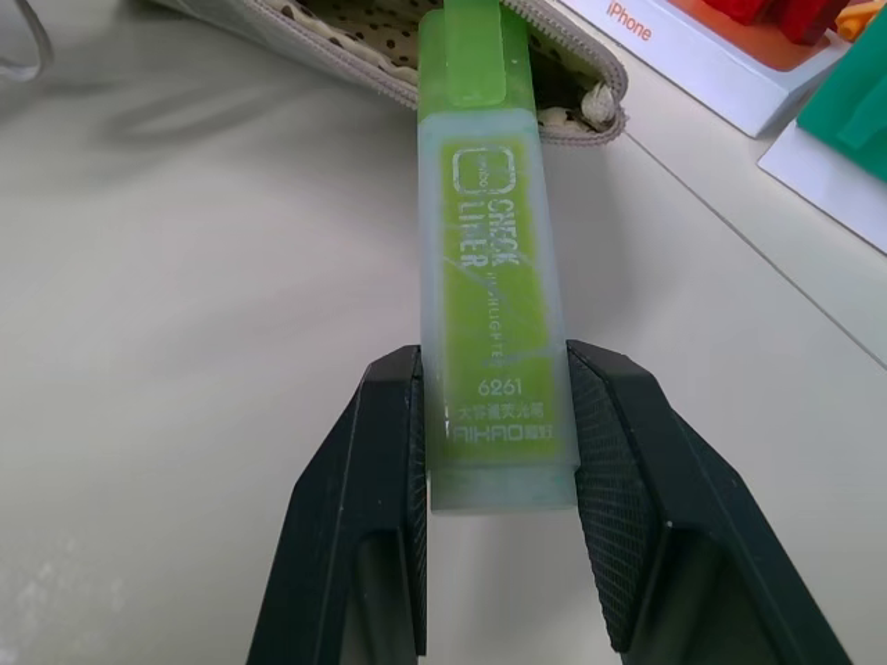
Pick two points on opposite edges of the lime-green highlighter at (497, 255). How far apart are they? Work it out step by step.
True span ≈ 2.3 cm
Opposite edges: (422, 258), (553, 253)
Span in the image = √((553 - 422)² + (258 - 253)²) = 131 px
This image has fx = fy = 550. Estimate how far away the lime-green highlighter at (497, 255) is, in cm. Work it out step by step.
Distance from the camera = focal length × true span / span in the image = 550 × 2.3 / 131 = 9.7 cm
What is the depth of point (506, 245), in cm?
9.6
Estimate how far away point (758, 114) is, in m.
0.28
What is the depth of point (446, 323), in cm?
9.2
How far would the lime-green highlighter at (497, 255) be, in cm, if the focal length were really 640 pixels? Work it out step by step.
Distance from the camera = focal length × true span / span in the image = 640 × 2.3 / 131 = 11.2 cm
